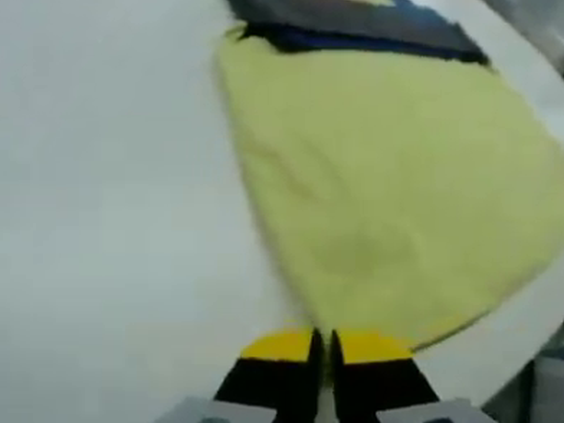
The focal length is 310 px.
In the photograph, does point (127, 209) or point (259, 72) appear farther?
point (259, 72)

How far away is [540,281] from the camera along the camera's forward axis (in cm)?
15.2

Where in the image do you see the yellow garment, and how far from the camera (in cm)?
(403, 186), 16.8 cm

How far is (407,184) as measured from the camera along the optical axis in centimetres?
16.9

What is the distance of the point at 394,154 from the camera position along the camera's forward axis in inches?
7.04

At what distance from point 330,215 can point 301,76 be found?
0.368ft

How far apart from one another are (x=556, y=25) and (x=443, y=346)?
511.3cm

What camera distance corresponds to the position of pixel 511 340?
0.422 ft

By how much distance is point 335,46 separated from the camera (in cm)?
23.6

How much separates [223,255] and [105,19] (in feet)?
0.86

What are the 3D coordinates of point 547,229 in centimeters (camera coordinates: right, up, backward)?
(20.8, -1.7, -17.5)

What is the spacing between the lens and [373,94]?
0.684ft

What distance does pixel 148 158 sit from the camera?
15.0 cm

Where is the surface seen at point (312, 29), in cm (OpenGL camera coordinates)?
(2.3, 15.6, -22.9)

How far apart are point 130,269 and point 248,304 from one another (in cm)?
5.4

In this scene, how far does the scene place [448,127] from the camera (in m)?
0.21

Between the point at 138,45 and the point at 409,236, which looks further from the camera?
the point at 138,45

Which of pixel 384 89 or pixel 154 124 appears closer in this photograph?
pixel 154 124
